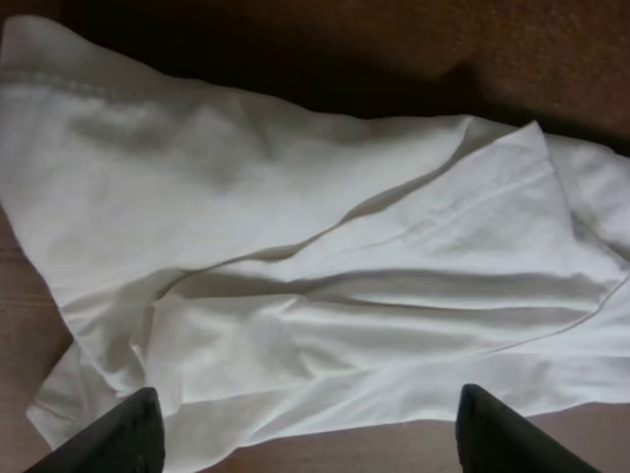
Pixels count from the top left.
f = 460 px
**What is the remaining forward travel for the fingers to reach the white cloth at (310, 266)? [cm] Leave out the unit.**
7.9

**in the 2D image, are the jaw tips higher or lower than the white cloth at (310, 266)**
lower

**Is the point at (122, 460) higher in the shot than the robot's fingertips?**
no

